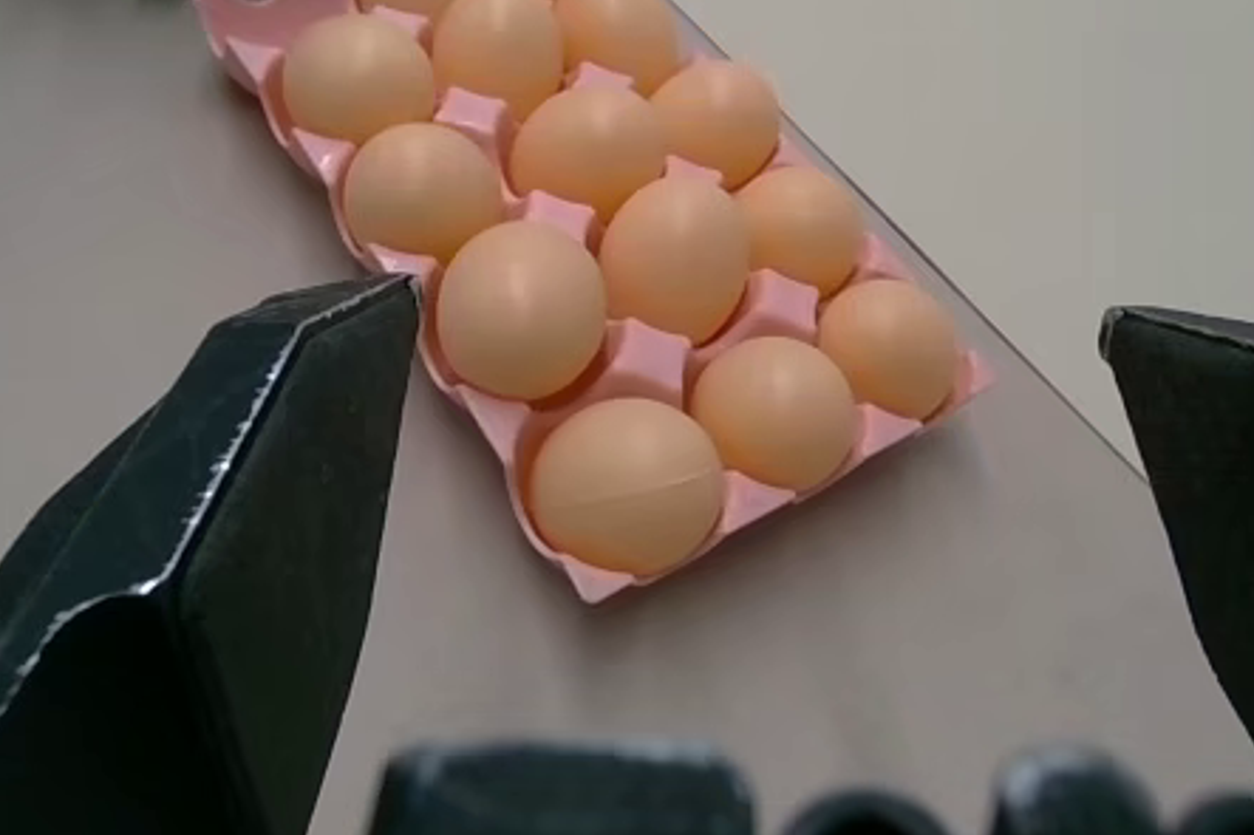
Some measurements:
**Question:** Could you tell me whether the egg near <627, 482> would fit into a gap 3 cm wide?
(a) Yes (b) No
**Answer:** b

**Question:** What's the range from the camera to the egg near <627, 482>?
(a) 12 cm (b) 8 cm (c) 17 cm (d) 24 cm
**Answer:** d

